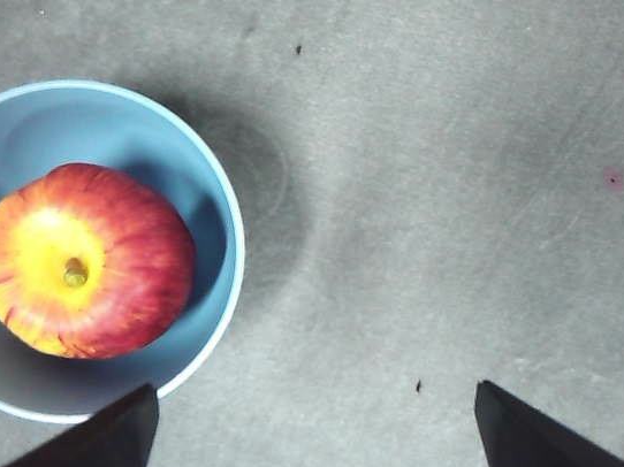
lateral move to align with the bowl at pixel (80, 115) (millimetres)	left by 95
the bowl at pixel (80, 115) distance along gripper axis (millimetres)	112
